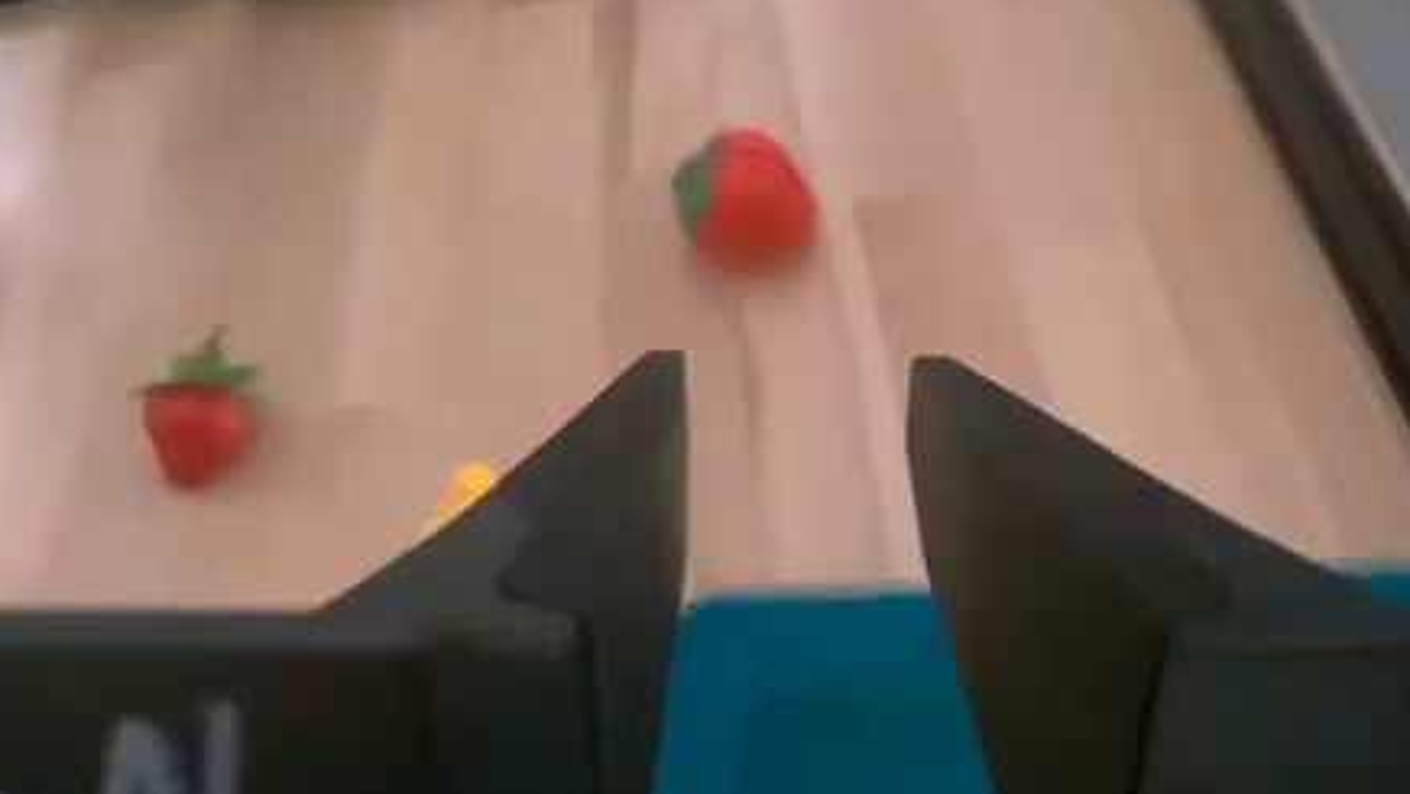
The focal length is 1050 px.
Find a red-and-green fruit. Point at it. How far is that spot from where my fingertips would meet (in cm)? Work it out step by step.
Where the fingertips would meet: at (799, 435), depth ≈ 10.9 cm
Red-and-green fruit: at (747, 192), depth ≈ 34.5 cm
Forward = object depth - fingertip depth = 34.5 - 10.9 = 23.6 cm
Right of the fingertips ≈ 0.6 cm
Down from the fingertips ≈ -3.9 cm
Distance = √(forward² + right² + down²) = √(23.6² + 0.6² + (-3.9)²) = 23.9 cm
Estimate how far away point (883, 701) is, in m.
0.284
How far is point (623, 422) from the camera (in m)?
0.090
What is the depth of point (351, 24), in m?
0.475
